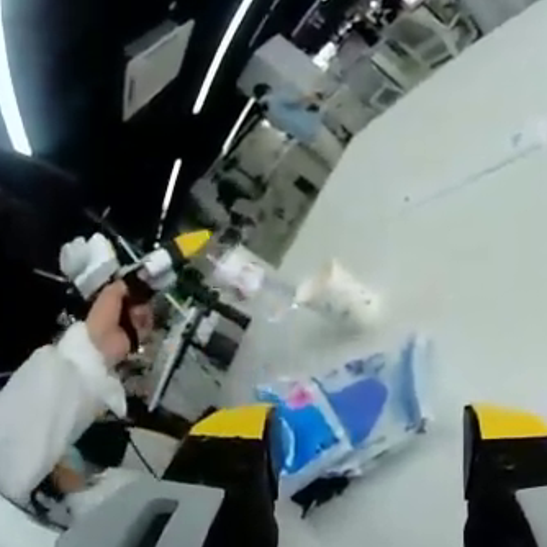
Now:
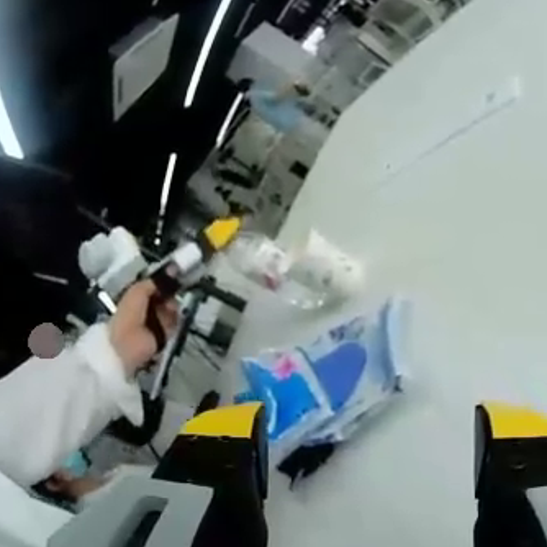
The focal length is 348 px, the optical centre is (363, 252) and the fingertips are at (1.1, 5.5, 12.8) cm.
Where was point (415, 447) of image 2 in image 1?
[435, 484]
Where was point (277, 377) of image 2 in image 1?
[292, 407]
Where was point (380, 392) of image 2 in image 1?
[403, 432]
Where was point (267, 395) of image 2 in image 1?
[283, 425]
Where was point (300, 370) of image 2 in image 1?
[316, 402]
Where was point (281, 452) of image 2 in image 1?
[297, 484]
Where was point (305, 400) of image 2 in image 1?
[323, 433]
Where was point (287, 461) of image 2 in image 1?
[302, 492]
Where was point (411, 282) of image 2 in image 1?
[432, 315]
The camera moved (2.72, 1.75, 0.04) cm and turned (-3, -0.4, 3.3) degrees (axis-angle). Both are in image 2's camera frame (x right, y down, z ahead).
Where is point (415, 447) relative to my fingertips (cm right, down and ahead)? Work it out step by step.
Same point in image 1: (435, 484)
Lens distortion: too large to triangulate
Estimated depth ≈ 21.3 cm
Right of the camera ≈ 3.6 cm
Down from the camera ≈ 13.7 cm
From the fingertips = (right, down, depth) - fingertips = (3.6, 13.7, 21.3) - (1.1, 5.5, 12.8) = (2.5, 8.2, 8.5) cm
If I closed now, would that point be between the fingertips? no
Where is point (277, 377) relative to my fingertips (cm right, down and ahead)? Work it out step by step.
Same point in image 1: (292, 407)
Lens distortion: large, but it mostly cancels out here
With the camera's turn undone = (292, 407) rotated by (3, 0.4, -3.3) degrees = (304, 389)
Shift in x = 304 - 277 = 27 px
Pixels from centre = 304 - 363 = -59 px
Depth = (focal length * move right - pixels from centre * move ahead) / shift = (348 * 2.72 - (-59) * 0.04) / 27 = (946.56 - (-2.36)) / 27 = 948.92 / 27 = 35.1 cm
Right of the camera ≈ -9.3 cm
Down from the camera ≈ 13.6 cm
From the fingertips = (right, down, depth) - fingertips = (-9.3, 13.6, 35.1) - (1.1, 5.5, 12.8) = (-10.4, 8.1, 22.3) cm
If I closed now, would that point be between the fingertips? no
